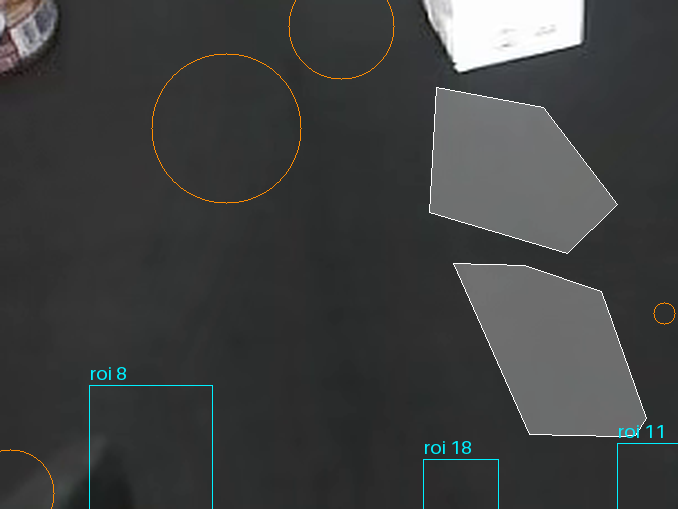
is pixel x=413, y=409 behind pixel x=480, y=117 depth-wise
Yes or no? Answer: No.
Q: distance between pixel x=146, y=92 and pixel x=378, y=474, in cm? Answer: 17.2 centimeters.
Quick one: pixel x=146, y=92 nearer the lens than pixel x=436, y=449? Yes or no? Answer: No.
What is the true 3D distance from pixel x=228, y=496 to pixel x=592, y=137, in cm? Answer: 16.0 centimeters.
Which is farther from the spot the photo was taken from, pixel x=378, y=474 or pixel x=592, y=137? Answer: Pixel x=592, y=137.
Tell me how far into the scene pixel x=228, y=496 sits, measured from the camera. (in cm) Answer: 28.4 centimeters.
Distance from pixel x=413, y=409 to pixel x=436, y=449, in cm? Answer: 1.4 centimeters.
